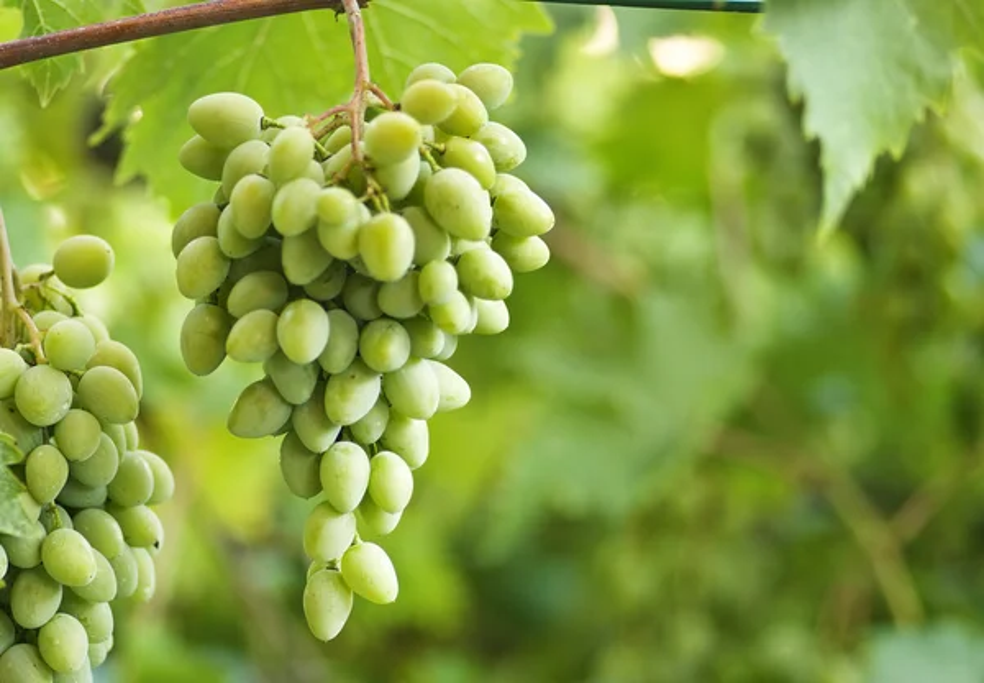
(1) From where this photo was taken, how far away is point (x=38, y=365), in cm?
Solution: about 66.8 cm
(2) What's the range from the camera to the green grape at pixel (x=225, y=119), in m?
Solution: about 0.652 m
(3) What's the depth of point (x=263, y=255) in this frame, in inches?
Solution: about 25.7 in
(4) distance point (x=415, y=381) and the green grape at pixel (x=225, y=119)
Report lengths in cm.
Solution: about 10.8 cm
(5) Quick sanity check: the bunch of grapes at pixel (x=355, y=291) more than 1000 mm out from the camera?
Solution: no
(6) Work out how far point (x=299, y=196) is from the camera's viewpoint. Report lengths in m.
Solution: about 0.614 m
